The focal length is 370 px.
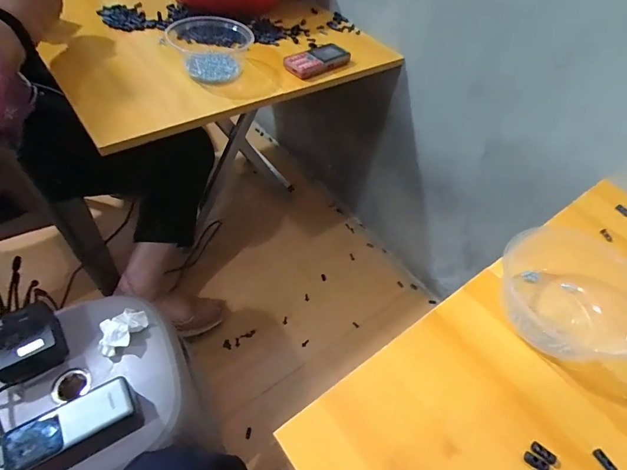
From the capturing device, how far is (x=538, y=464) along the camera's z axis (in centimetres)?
29.8

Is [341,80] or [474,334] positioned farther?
[341,80]

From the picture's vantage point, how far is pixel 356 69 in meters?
0.707

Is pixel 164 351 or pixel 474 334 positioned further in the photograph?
pixel 164 351

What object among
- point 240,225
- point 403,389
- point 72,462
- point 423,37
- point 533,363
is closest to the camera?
point 403,389

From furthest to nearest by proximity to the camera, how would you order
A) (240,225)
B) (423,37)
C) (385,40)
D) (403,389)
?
(240,225)
(385,40)
(423,37)
(403,389)

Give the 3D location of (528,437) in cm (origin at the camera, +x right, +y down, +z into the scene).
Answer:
(18.0, 17.0, 31.4)

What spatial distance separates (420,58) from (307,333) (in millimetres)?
626

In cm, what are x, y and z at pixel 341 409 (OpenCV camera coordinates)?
(2.3, 14.3, 30.9)

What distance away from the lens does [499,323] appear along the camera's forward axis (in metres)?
0.379

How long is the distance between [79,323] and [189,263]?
1.201ft

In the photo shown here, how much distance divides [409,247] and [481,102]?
0.393 metres

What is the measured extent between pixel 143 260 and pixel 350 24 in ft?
2.180

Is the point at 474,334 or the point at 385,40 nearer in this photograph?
the point at 474,334

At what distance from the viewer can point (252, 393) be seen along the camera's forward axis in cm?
76.9

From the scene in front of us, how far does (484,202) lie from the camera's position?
780 millimetres

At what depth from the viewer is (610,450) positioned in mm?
313

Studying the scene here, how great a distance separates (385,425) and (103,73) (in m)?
0.682

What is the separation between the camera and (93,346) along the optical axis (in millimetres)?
493

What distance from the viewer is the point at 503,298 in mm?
394

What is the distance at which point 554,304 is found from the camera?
0.398 metres

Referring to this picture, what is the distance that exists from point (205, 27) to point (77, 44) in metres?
0.231

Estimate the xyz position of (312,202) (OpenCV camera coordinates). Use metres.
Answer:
(-0.005, -0.099, 1.150)
